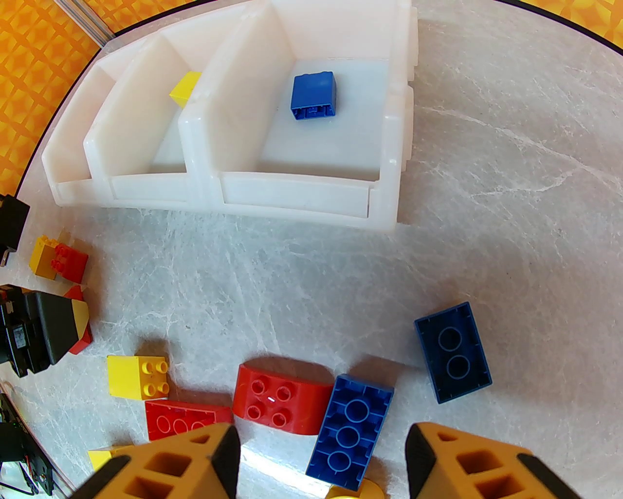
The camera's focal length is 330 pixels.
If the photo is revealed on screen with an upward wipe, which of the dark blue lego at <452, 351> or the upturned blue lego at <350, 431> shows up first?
The upturned blue lego.
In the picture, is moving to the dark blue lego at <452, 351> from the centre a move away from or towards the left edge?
Away from.
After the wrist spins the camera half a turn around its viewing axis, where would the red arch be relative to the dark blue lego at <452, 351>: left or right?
Right.
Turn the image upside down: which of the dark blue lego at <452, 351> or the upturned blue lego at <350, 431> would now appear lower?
The dark blue lego.
